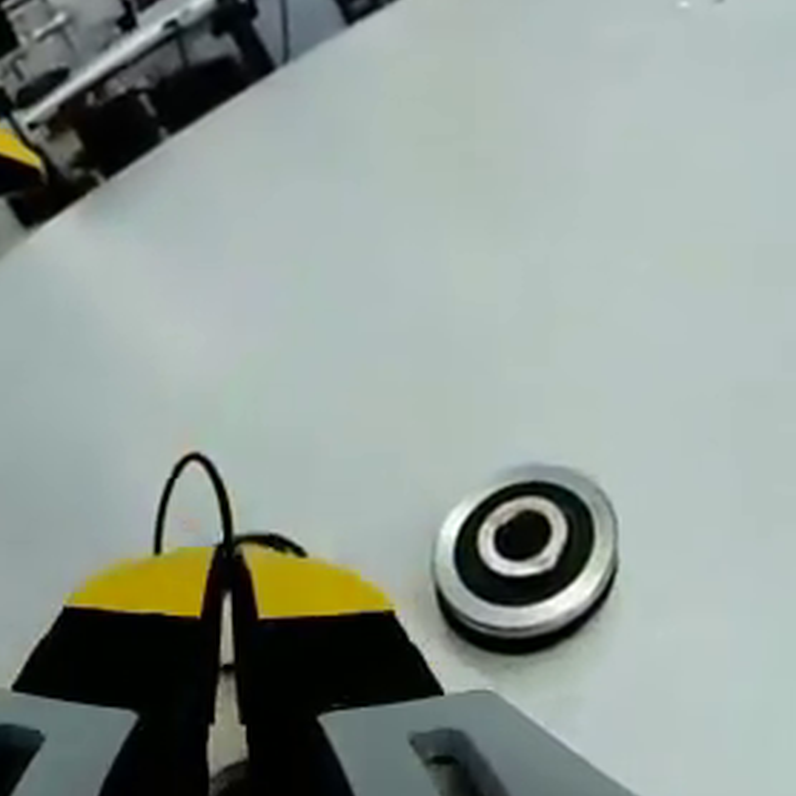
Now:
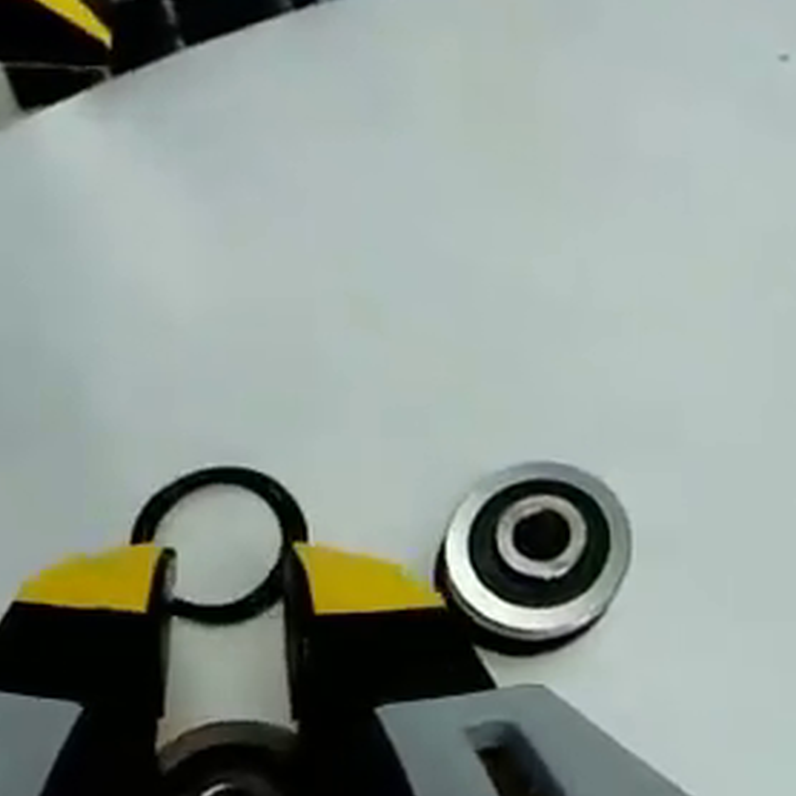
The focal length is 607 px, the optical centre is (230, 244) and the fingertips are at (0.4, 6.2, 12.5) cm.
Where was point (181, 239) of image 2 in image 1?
[178, 322]
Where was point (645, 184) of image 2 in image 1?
[598, 169]
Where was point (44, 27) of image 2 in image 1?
out of view
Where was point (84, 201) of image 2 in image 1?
[87, 306]
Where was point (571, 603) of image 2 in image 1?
[557, 598]
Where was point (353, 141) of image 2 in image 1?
[320, 198]
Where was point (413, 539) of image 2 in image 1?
[407, 557]
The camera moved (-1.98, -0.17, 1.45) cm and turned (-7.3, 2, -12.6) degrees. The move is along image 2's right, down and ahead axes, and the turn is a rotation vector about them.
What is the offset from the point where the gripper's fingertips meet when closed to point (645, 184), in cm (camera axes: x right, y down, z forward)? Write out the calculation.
Same point in image 1: (598, 169)
Lens distortion: too large to triangulate
Depth by eye ≈ 22.5 cm
Right of the camera ≈ 18.6 cm
Down from the camera ≈ -2.7 cm
Offset = (right, down, depth) − fingertips = (18.6, -2.7, 22.5) − (0.4, 6.2, 12.5) = (18.2, -8.9, 10.0) cm
Would the fingertips close on that exact spot? no
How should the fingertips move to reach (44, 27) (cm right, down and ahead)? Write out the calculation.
Same point in image 1: out of view, so can't triangulate
Depth by eye ≈ 13.3 cm
Right of the camera ≈ -4.4 cm
Down from the camera ≈ -5.2 cm
Offset = (right, down, depth) − fingertips = (-4.4, -5.2, 13.3) − (0.4, 6.2, 12.5) = (-4.8, -11.4, 0.8) cm
Would the fingertips close on that exact spot? no
